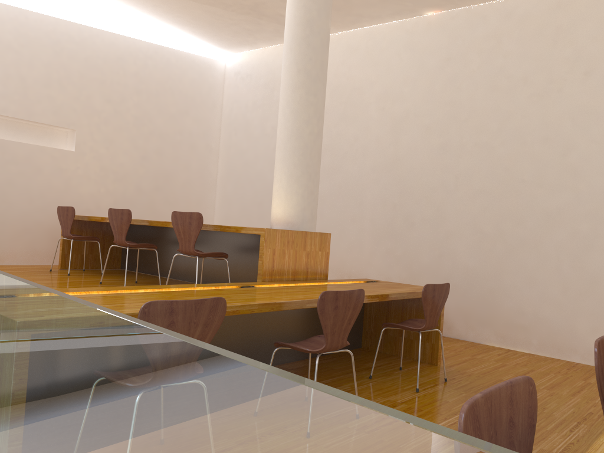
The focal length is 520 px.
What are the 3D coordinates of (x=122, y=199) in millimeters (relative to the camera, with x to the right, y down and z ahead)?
(-2345, -352, 6851)

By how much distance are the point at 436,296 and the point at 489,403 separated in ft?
8.42

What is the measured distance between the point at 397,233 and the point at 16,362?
15.8 feet

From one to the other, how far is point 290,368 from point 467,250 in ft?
8.29

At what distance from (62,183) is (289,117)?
3.19 meters

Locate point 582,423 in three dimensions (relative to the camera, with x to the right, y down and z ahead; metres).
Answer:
(1.60, 1.12, 2.98)

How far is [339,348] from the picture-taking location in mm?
2714

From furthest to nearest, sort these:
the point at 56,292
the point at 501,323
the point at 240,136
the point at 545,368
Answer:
1. the point at 240,136
2. the point at 501,323
3. the point at 545,368
4. the point at 56,292

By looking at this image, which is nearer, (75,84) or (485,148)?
(485,148)

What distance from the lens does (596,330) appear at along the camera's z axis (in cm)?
455

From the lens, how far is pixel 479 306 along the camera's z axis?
5243 millimetres

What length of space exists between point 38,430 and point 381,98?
17.9 feet

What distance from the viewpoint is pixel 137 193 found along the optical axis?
7002mm

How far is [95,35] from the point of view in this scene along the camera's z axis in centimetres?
647

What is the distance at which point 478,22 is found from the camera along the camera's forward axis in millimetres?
5423

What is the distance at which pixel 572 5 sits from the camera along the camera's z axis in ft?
15.9

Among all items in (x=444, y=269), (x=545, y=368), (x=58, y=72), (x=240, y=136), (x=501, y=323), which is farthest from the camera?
(x=240, y=136)

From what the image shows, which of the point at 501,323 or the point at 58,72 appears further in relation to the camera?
the point at 58,72

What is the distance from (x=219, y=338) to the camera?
336 centimetres

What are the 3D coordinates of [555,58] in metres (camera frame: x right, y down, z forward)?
(2.38, -1.58, 4.90)

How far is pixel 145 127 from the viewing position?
7056 millimetres

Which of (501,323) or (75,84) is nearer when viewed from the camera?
(501,323)

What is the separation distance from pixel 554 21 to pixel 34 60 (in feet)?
18.1
